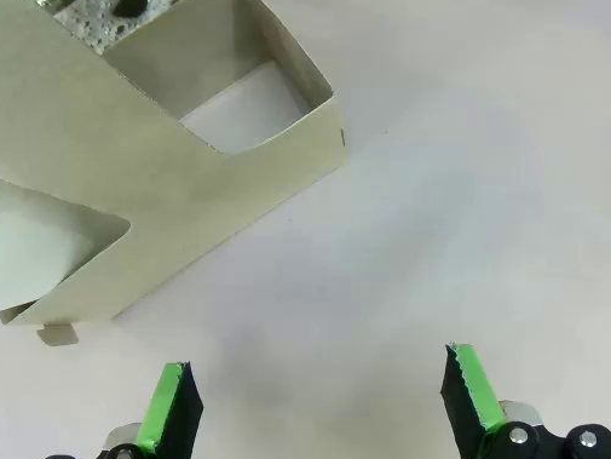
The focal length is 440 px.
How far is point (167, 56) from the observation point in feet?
0.730

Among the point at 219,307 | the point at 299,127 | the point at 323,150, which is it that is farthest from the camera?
the point at 219,307

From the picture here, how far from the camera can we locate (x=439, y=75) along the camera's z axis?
251 mm

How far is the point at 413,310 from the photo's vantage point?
0.234 metres

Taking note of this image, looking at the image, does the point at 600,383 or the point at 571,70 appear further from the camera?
the point at 571,70

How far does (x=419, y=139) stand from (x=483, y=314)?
0.106m

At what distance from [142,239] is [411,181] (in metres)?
0.149

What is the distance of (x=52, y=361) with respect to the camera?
0.857 ft

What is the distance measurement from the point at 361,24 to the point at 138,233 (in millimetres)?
190

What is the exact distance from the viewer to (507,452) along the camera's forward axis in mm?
82

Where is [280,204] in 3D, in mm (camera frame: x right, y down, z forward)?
(-15, -15, 252)

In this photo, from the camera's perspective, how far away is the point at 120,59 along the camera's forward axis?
210 mm

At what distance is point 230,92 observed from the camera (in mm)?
268

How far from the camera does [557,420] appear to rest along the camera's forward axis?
0.690ft

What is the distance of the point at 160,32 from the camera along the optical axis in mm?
207

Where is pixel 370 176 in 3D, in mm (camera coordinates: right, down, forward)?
(37, -31, 248)

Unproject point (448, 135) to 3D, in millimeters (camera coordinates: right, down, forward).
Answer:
(84, -56, 245)

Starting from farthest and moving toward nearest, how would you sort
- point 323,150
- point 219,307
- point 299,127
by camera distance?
point 219,307 > point 323,150 > point 299,127

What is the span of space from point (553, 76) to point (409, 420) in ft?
0.757

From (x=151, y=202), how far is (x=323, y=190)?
0.347ft

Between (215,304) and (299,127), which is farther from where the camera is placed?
(215,304)

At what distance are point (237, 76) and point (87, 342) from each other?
0.197 metres
